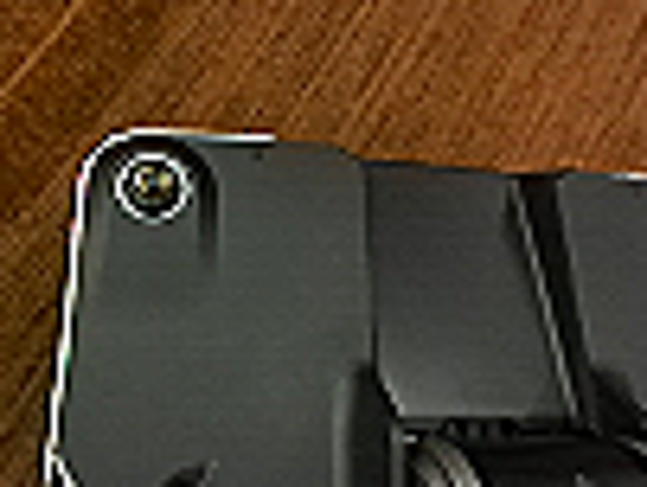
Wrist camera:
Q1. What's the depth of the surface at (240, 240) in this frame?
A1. I'd say 0.442 m.

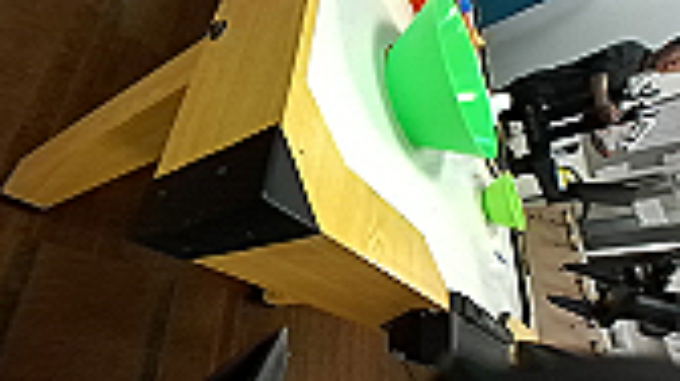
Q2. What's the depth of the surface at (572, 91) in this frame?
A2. I'd say 2.376 m.

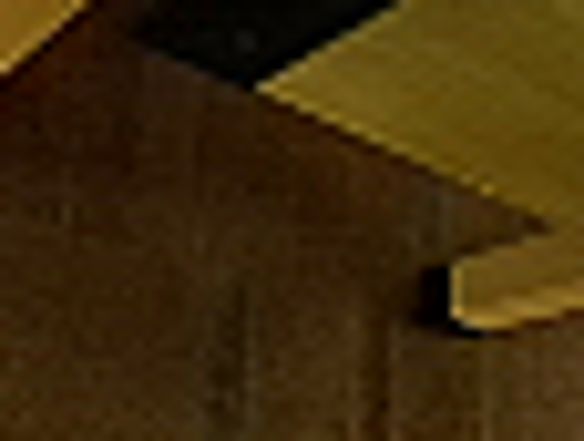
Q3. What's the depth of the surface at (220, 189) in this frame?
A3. I'd say 1.144 m.

